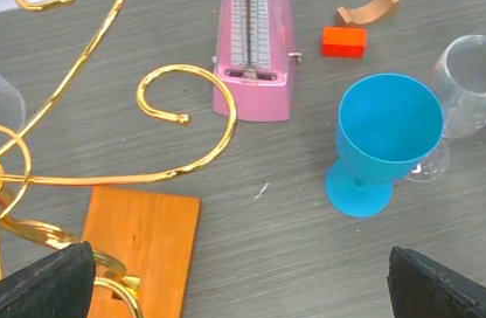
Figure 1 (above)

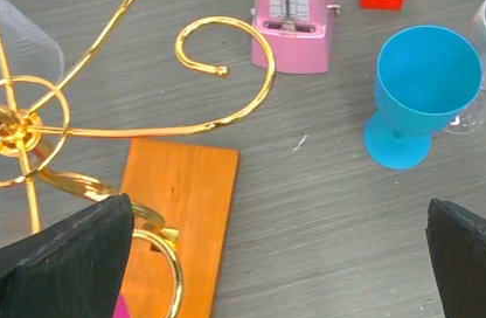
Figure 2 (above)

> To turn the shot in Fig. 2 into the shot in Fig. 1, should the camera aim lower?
no
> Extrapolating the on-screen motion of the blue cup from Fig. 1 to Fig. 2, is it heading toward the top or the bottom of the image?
the top
